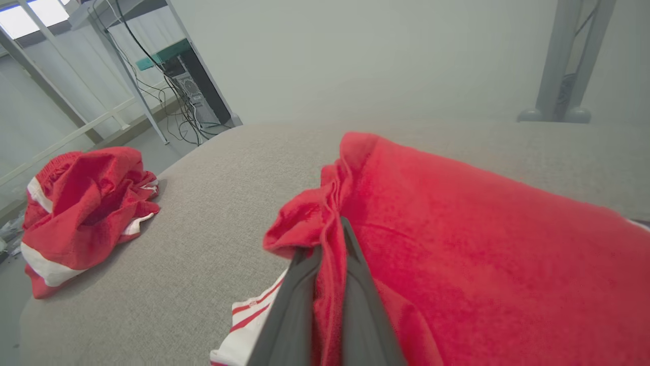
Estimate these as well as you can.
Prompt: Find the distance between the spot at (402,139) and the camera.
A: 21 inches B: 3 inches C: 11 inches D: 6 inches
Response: C

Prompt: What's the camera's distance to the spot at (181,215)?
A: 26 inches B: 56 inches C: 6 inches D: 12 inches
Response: D

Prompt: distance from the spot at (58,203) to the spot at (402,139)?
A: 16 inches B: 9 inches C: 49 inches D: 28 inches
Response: A

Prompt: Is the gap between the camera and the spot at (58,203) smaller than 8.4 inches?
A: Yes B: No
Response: B

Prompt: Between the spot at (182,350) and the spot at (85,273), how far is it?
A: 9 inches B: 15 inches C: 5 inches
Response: A

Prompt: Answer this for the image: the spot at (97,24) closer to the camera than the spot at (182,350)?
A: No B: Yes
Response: A

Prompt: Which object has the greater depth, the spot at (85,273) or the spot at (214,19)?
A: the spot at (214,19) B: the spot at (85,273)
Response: A

